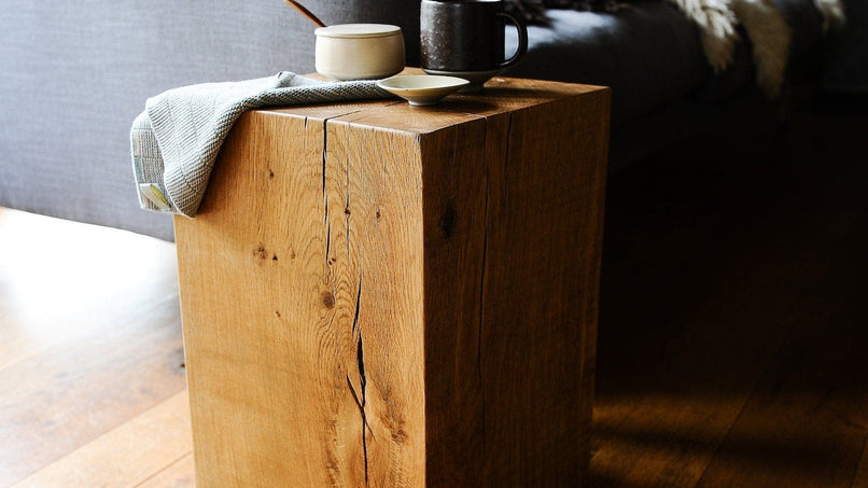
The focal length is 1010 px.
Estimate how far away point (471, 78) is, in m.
0.981
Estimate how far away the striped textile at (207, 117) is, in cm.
96.3
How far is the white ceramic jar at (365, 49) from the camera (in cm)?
99.3
